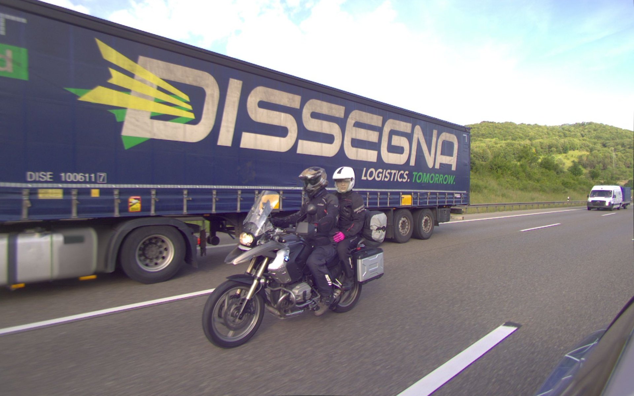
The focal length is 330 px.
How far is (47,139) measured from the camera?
4.50m

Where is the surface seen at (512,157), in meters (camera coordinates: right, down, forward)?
(39.23, -6.99, 64.49)

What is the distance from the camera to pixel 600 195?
110 feet

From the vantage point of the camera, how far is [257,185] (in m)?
6.60

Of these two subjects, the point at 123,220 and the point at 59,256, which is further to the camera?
the point at 123,220

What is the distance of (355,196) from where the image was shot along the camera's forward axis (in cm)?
417

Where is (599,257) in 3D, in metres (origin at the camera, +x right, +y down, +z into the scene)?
(6.92, 1.47, 7.90)

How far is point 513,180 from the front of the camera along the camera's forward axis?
183ft

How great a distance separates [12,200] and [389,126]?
835cm

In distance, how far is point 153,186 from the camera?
17.5 ft

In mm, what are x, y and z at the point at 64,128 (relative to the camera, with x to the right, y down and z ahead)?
(-3500, -890, 4615)

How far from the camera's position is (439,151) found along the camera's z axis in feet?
36.8

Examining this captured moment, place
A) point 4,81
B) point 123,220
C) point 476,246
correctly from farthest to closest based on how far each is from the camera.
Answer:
point 476,246 → point 123,220 → point 4,81

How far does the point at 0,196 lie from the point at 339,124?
21.5 ft

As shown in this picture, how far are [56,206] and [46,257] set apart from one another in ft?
2.28

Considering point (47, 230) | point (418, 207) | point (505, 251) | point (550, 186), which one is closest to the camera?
point (47, 230)

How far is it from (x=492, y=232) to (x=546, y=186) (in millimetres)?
60219

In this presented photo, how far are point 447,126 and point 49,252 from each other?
11.4 m

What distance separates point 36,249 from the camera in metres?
4.43

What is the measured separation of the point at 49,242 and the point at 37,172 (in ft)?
3.10

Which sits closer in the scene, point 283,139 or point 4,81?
point 4,81

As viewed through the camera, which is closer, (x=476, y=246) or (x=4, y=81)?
(x=4, y=81)

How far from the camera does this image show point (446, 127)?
11.6 metres
